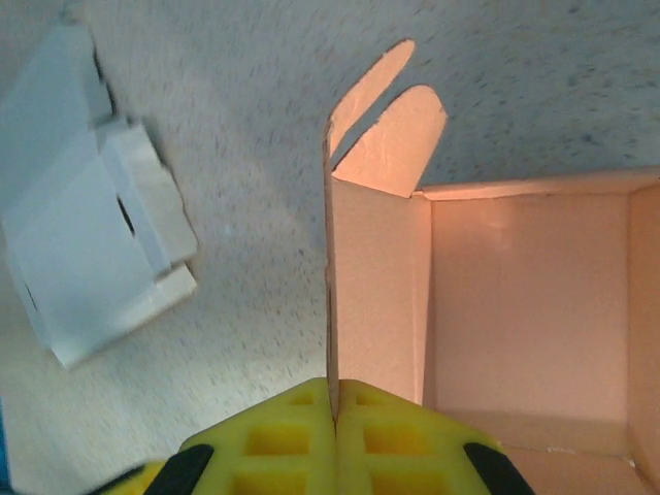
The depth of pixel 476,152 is 23.7cm.
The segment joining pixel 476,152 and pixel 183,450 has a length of 22.4cm.
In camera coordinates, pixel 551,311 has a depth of 21.8cm.
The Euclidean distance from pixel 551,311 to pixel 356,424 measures 18.8cm.
